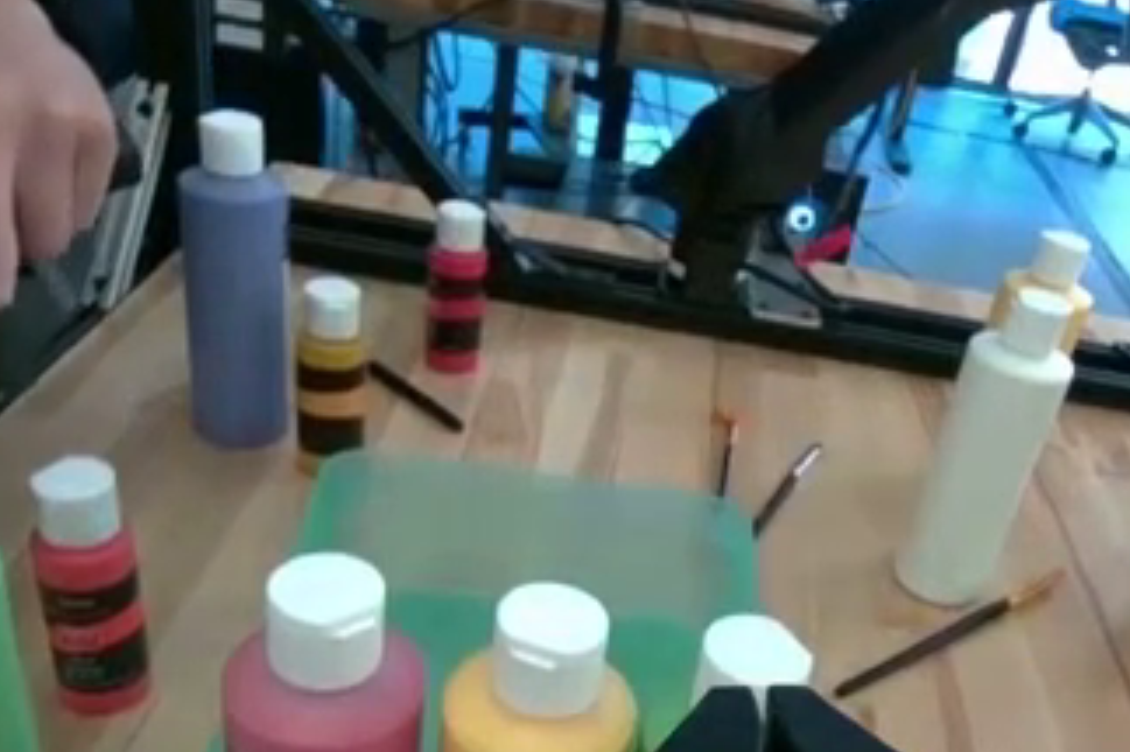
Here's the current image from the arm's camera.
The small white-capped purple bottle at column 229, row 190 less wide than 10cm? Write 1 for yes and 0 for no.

1

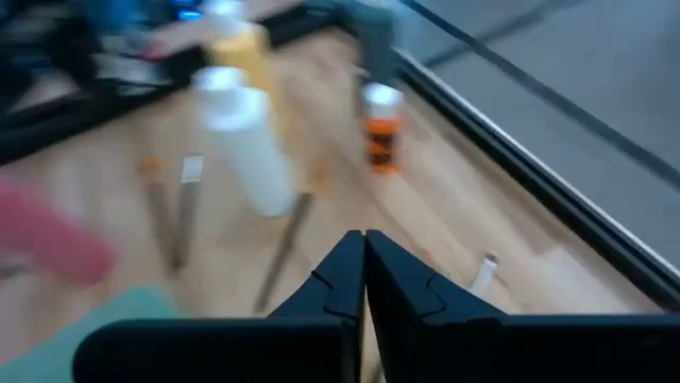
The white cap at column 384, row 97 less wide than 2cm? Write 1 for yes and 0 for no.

0

